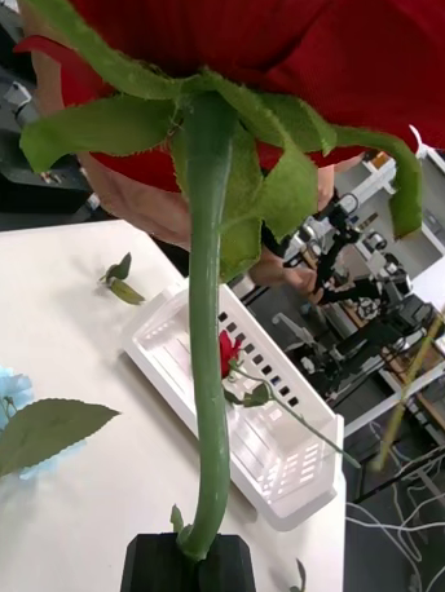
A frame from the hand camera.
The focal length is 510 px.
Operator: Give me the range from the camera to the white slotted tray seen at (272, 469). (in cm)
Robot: The depth is 83.4 cm.
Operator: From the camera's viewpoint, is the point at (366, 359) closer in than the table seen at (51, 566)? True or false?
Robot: false
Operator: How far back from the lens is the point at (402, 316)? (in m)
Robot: Depth: 1.128 m.
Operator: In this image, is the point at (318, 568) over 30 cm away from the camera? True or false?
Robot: true
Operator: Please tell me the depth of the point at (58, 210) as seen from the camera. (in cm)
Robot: Maybe 243.4 cm.
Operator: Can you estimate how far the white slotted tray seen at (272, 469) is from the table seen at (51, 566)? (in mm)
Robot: Close to 470 mm.
